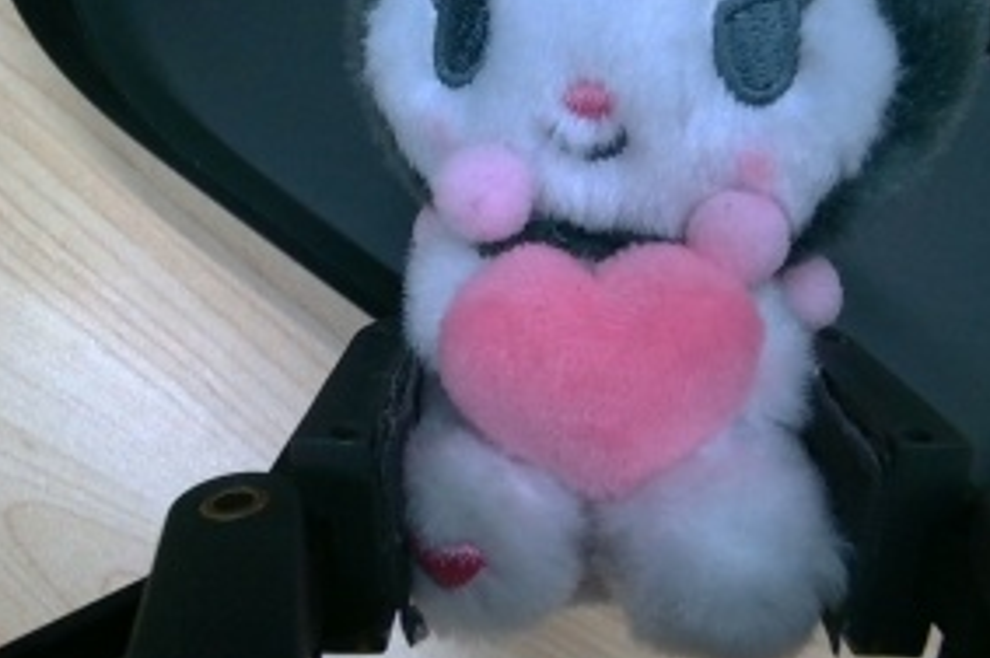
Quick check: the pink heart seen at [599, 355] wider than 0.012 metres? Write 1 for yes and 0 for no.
1
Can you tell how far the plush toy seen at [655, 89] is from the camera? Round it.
0.06 metres.
